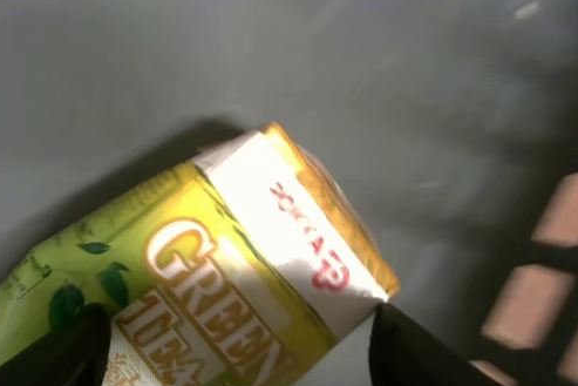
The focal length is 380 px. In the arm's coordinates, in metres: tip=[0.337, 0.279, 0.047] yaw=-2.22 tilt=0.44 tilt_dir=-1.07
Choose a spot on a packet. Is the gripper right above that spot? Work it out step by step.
Packet: pixel (230, 265)
Where the gripper would land: (230, 325)
Offset right in the picture ≈ -0.001 m
Offset up in the picture ≈ 0.017 m
Picture right, in the arm's axes = (cos(yaw), sin(yaw)) = (cos(-2.22), sin(-2.22)) = (-0.605, -0.797)
Picture up, in the arm's axes = (-sin(yaw), cos(yaw)) = (0.797, -0.605)
Move = offset right × picture right + offset up × picture up = -0.001 × (-0.605, -0.797) + 0.017 × (0.797, -0.605) = (0.014, -0.009) m
Goal = tip + move = (0.337, 0.279) + (0.014, -0.009) = (0.351, 0.270) m
Length of the move = √(0.014² + (-0.009)²) = 0.017 m
Lined up (within 0.02 m)? 0.017 < 0.02, so yes
